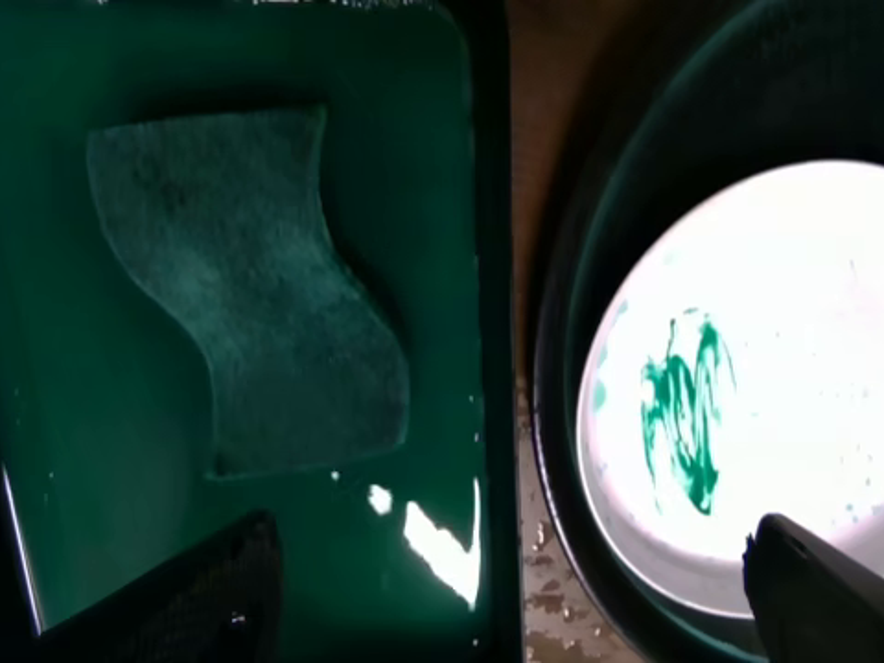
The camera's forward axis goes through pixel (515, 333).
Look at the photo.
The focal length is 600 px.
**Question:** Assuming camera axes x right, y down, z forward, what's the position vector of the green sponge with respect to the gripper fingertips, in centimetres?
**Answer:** (-9.3, -7.9, 8.3)

